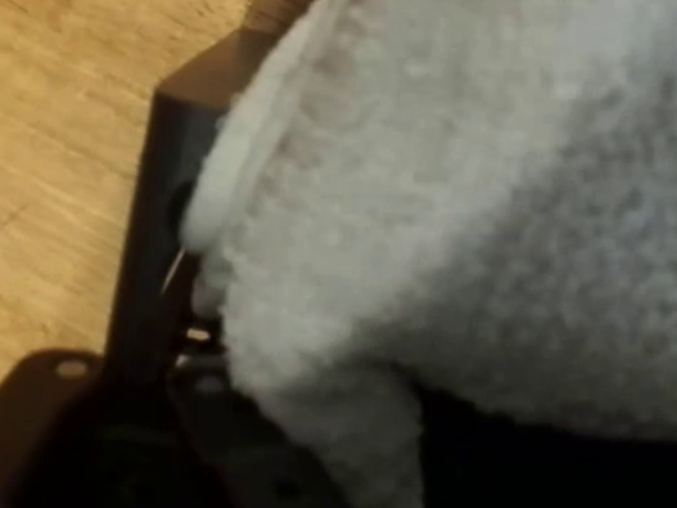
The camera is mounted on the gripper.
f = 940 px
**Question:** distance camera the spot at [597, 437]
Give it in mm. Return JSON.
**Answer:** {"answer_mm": 119}

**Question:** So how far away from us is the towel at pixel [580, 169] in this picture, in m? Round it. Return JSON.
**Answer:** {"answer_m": 0.10}

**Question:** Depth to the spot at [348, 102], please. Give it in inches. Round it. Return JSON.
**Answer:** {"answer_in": 5}

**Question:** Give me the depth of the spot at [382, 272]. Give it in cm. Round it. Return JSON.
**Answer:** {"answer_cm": 11}

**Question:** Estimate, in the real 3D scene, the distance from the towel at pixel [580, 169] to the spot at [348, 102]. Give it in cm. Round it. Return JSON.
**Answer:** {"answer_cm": 3}

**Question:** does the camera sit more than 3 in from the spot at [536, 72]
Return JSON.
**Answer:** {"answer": true}

